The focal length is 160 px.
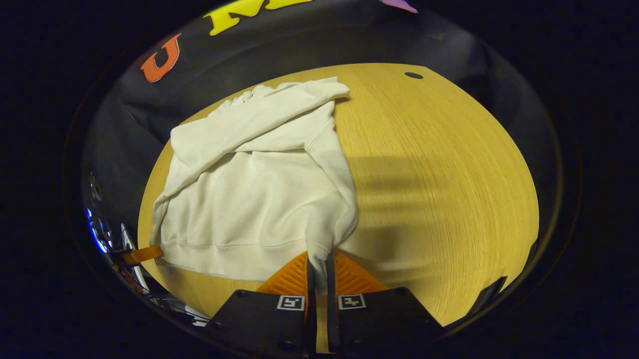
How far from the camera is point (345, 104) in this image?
0.265 metres

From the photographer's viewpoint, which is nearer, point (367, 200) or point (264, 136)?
point (367, 200)

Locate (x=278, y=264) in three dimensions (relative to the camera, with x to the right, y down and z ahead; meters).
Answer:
(-0.045, 0.098, 0.145)

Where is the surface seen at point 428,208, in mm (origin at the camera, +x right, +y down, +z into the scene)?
(123, 31, 148)

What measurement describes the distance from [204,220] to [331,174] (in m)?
0.197

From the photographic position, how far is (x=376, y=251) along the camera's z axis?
14.1cm

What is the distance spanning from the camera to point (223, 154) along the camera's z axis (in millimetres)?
236

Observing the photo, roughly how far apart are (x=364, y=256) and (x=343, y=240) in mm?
29

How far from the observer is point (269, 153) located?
224mm

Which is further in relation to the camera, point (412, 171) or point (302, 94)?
point (302, 94)

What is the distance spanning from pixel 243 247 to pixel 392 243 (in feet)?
0.553

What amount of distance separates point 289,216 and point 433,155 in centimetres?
20.6

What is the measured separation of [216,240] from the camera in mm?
165

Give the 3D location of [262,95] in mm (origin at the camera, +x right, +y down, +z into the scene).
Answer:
(-151, -262, 336)

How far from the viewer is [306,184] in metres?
0.185

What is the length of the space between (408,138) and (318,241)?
7.77 inches

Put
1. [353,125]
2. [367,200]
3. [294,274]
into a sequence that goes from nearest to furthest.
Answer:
1. [294,274]
2. [367,200]
3. [353,125]

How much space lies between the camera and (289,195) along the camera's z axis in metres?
0.177

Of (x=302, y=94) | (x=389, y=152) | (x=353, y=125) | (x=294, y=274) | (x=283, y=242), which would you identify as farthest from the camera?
(x=302, y=94)

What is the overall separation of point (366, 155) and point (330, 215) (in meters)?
0.102

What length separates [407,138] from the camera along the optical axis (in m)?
0.198

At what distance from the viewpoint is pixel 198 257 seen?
0.159 metres

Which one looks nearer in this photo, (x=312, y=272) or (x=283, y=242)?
(x=312, y=272)
